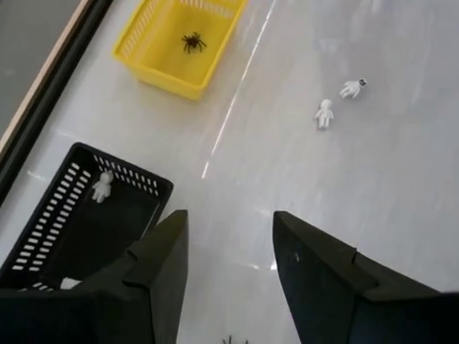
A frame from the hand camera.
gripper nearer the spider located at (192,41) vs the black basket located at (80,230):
the black basket
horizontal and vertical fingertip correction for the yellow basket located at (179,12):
left: 44 mm, then up: 108 mm
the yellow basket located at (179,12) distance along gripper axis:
377 mm
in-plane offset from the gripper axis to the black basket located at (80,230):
left: 145 mm, then down: 126 mm
